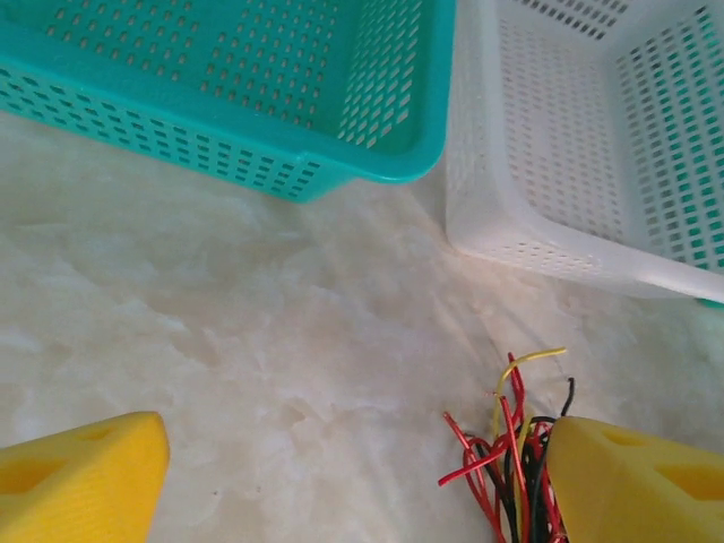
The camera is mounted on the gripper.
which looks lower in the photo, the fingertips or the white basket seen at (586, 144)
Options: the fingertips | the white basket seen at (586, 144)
the fingertips
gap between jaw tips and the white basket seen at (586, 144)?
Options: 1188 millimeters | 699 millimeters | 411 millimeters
411 millimeters
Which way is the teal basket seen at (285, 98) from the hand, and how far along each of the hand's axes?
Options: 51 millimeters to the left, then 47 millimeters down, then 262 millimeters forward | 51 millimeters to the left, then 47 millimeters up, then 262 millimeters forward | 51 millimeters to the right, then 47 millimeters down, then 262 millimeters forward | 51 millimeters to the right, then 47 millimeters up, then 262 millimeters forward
51 millimeters to the left, then 47 millimeters up, then 262 millimeters forward
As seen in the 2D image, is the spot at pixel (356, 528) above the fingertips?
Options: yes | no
no
